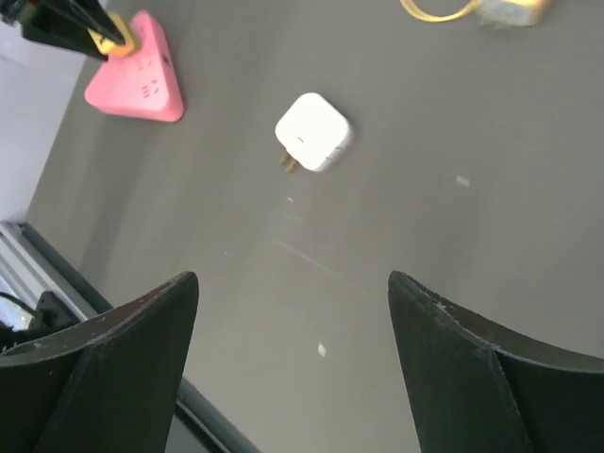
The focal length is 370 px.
Prompt: How far does the camera sit from the surface at x=361, y=378?
Response: about 309 mm

Prompt: Judge whether the surface at x=243, y=270 lies more than 200 mm away from the camera.
Response: yep

Prompt: What's the depth of the surface at x=238, y=232 in this frame?
Response: about 387 mm

Prompt: Find the depth of the surface at x=142, y=94.
Response: about 429 mm

Prompt: Checking: how far is the surface at x=479, y=406 from my camera right now?
Response: about 75 mm

